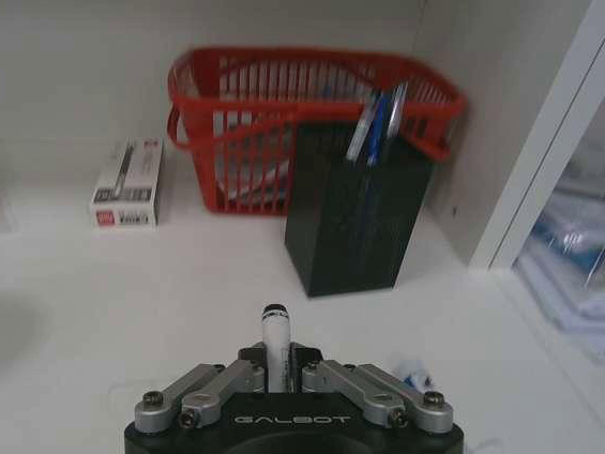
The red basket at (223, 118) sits 32.4 centimeters from the camera.
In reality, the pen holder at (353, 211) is 9.1 centimeters wide.
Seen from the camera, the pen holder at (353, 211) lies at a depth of 27.3 centimeters.
